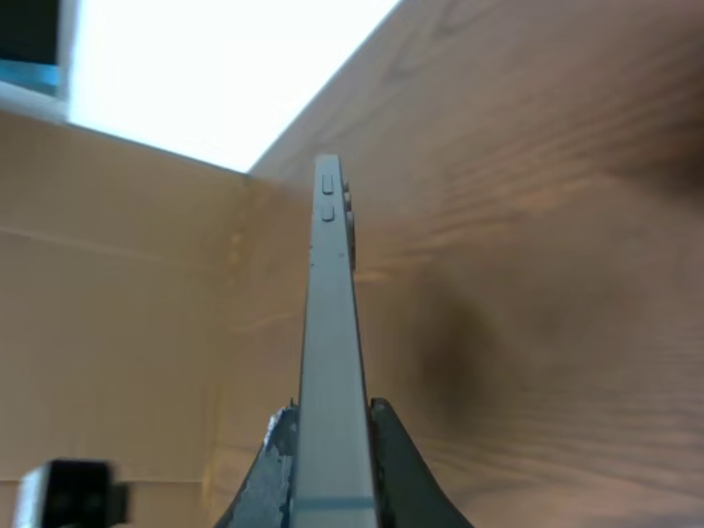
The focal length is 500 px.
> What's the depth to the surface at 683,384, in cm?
26.5 cm
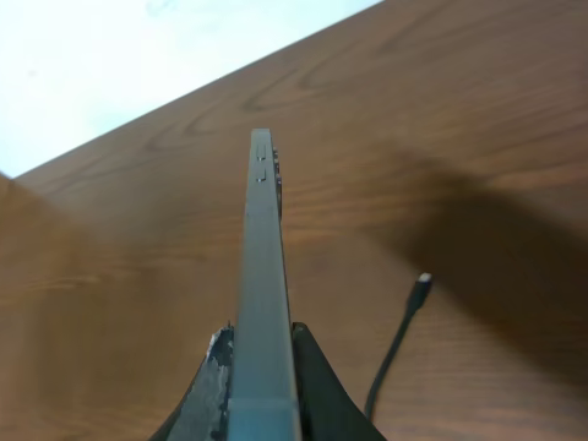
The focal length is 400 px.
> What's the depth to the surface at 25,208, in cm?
78.7 cm
